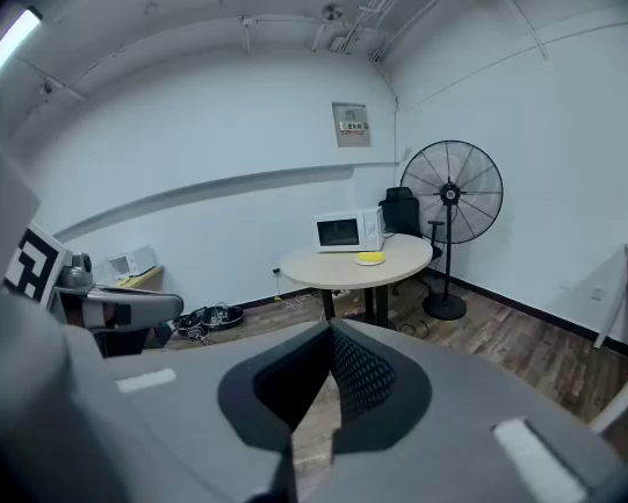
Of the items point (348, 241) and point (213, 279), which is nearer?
point (348, 241)

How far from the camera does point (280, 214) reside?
6.248ft

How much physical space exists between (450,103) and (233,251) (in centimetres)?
275.7

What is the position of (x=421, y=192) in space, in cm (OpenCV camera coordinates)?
(87.9, -47.7, 122.1)

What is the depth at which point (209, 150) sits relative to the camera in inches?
57.52

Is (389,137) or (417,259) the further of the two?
(389,137)

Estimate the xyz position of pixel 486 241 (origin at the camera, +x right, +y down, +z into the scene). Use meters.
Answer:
(1.582, -0.064, 1.175)

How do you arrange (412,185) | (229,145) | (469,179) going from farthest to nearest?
(229,145) > (412,185) > (469,179)

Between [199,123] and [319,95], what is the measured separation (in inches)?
52.81

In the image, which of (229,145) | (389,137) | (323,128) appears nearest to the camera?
(229,145)

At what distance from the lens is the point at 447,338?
1.049 metres

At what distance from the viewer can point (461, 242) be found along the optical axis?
109.8cm

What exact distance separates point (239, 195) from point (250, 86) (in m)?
1.211

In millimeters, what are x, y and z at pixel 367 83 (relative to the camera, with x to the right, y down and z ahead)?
(643, -2139, 1587)

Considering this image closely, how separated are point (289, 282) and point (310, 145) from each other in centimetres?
157.1

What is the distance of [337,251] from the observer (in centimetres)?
113.4

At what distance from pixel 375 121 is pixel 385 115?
20.0 centimetres

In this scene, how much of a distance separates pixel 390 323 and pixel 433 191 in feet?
3.804

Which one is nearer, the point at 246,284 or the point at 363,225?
the point at 363,225

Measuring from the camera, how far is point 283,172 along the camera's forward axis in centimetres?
181.1

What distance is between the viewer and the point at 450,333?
1074 millimetres

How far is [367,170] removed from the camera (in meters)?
1.917

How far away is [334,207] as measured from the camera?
201.6 centimetres
